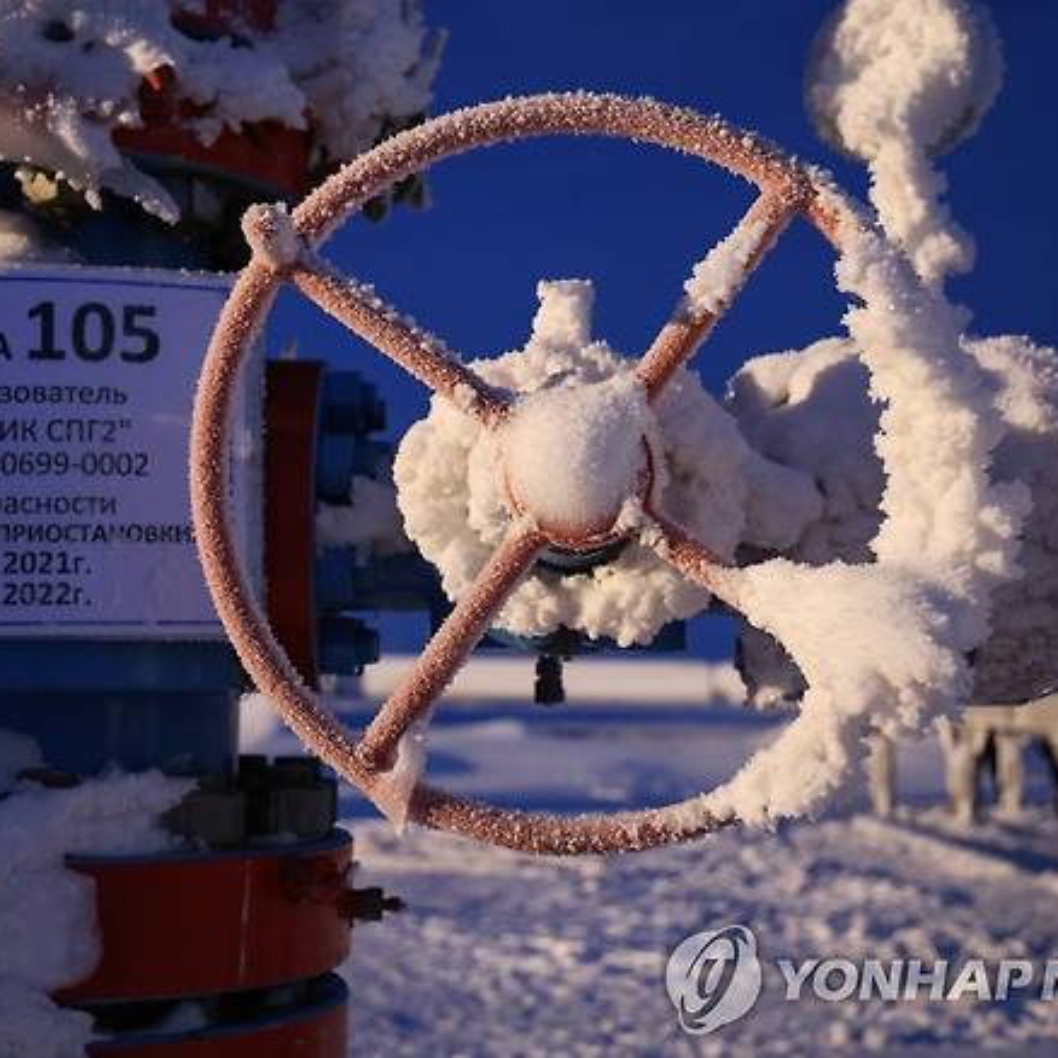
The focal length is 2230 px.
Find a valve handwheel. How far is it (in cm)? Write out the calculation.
Location: (496, 414)
Opposite edges: (394, 812), (568, 95)
Span in the image = sqrt((568 - 394)^2 + (812 - 95)^2) = 738 px
True span ≈ 35.1 cm
Depth = focal length * true span / span in the image = 2230 * 35.1 / 738 = 106.1 cm
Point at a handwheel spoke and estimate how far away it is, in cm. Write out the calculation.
Location: (450, 646)
Opposite edges: (365, 762), (535, 530)
Span in the image = sqrt((535 - 365)^2 + (762 - 530)^2) = 288 px
True span ≈ 13.7 cm
Depth = focal length * true span / span in the image = 2230 * 13.7 / 288 = 106.1 cm
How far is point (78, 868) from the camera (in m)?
1.28
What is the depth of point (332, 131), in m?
1.45
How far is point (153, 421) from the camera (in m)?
1.30
